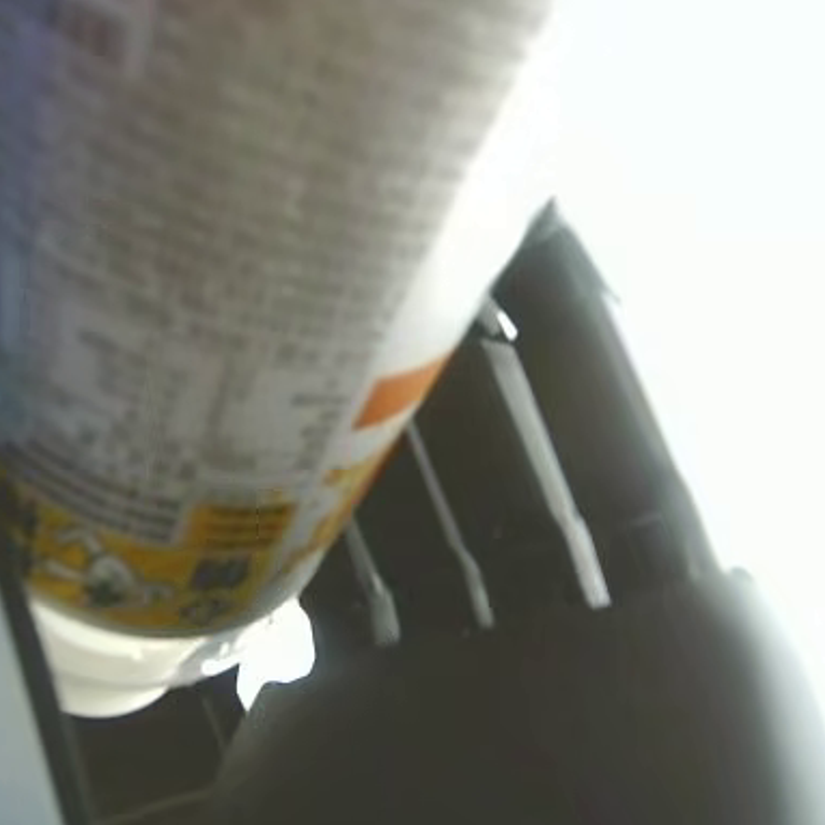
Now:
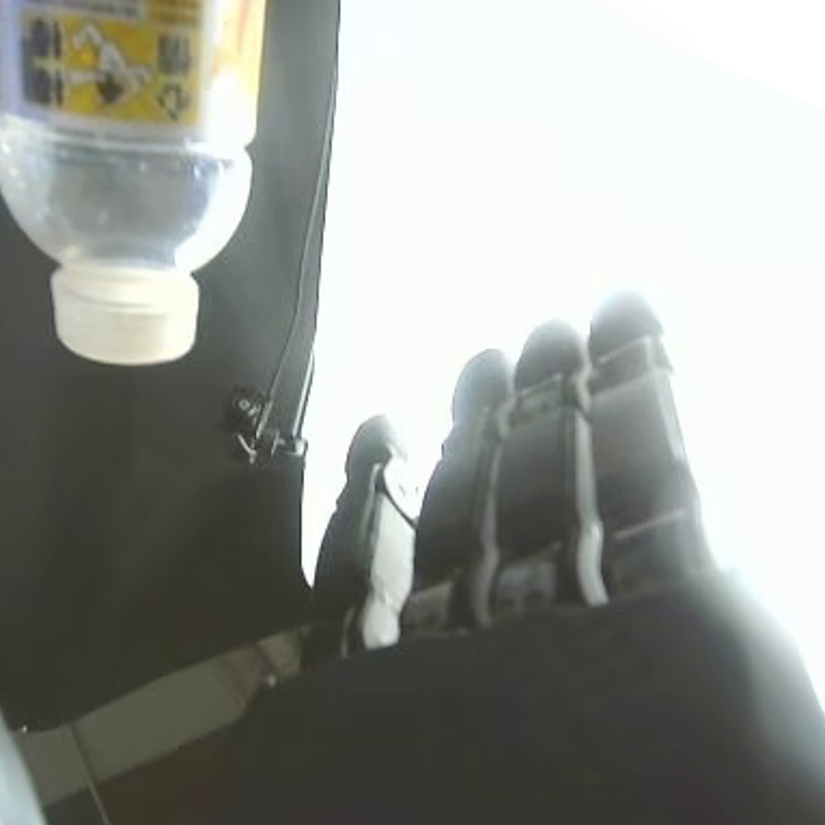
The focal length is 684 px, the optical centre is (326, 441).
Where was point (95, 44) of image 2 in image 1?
moved
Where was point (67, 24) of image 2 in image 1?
moved
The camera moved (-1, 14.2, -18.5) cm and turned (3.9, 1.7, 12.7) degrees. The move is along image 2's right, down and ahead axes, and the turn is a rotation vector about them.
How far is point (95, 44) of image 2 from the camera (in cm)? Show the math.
Same point in image 1: it moved, so can't triangulate
Estimated depth ≈ 13.3 cm
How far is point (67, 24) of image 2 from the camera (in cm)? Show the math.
Same point in image 1: it moved, so can't triangulate
Estimated depth ≈ 13.1 cm
